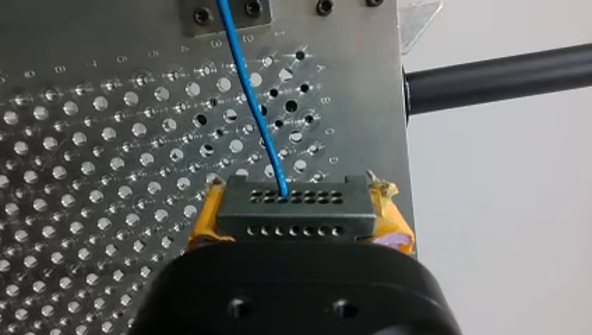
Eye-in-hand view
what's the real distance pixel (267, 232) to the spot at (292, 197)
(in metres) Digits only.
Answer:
0.013
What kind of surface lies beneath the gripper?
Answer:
A metal plate with many holes
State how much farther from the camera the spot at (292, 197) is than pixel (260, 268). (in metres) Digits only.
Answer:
0.046
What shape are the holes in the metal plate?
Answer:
Round
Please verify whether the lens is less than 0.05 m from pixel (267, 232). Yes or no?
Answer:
no
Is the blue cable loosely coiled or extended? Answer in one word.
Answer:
Extended
